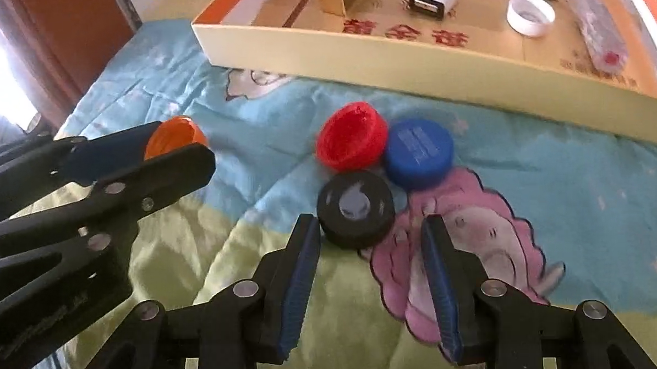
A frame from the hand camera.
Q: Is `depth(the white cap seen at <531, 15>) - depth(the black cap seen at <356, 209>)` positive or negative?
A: positive
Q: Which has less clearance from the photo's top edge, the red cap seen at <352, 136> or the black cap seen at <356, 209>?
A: the red cap
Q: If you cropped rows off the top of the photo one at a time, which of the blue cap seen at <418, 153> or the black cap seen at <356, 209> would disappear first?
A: the blue cap
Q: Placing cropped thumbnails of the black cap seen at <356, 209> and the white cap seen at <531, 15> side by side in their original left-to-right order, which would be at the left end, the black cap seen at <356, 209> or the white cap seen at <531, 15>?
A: the black cap
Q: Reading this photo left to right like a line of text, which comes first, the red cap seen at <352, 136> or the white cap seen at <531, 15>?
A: the red cap
